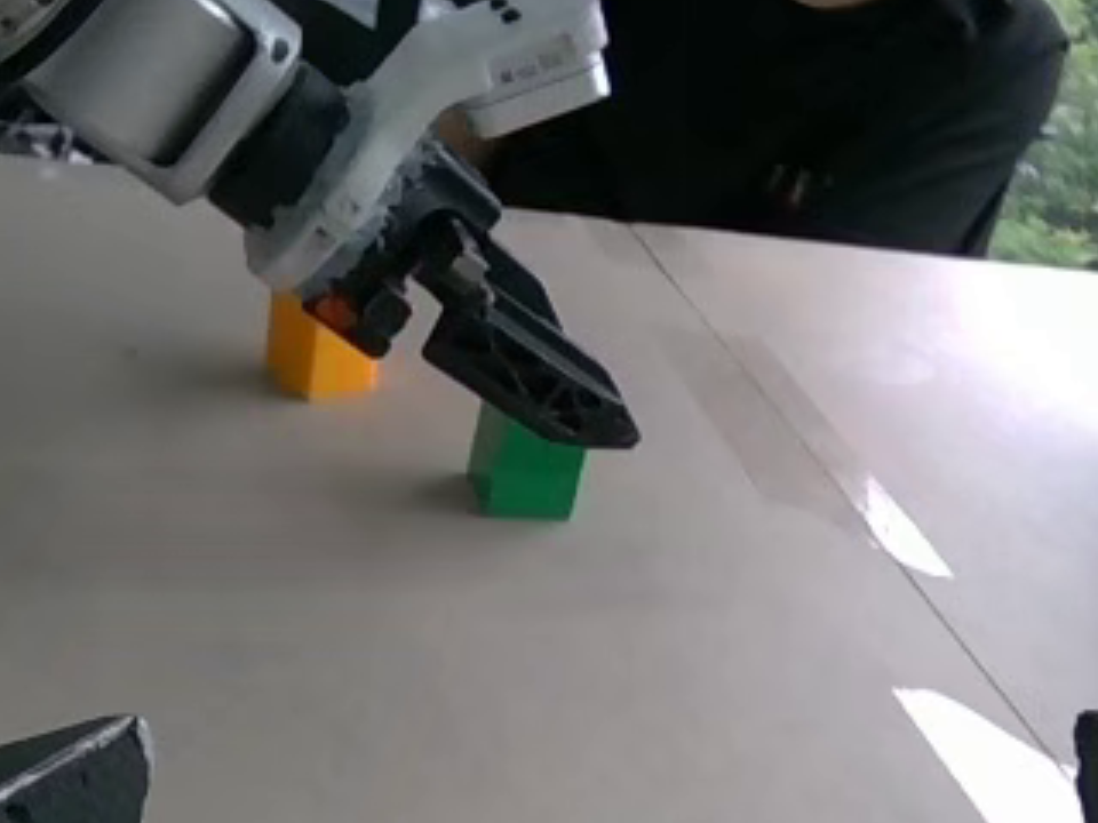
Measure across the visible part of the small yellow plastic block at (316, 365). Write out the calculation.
True size ≈ 4.0 cm
Opposite edges: (268, 327), (352, 393)
Size in the image = √((352 - 268)² + (393 - 327)²) = 107 px
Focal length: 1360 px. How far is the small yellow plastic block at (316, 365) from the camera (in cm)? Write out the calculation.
Distance = focal length × true size / size in the image = 1360 × 4.0 / 107 = 50.8 cm
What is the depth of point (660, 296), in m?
0.66
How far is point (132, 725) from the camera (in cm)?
9.7
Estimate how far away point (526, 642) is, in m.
0.40
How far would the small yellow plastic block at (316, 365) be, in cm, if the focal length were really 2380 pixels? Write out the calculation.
Distance = focal length × true size / size in the image = 2380 × 4.0 / 107 = 89.0 cm
